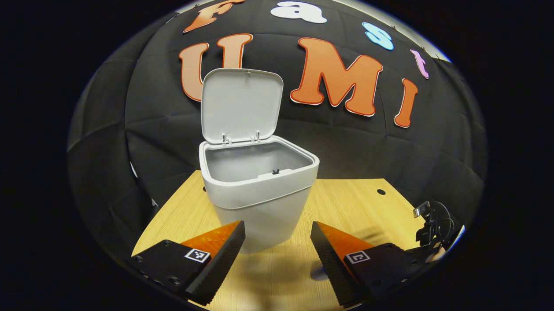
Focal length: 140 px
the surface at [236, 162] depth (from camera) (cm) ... 37.5
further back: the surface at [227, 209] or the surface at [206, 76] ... surface at [206, 76]
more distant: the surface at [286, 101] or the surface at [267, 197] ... surface at [286, 101]
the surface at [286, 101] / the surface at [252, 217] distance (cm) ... 41.6
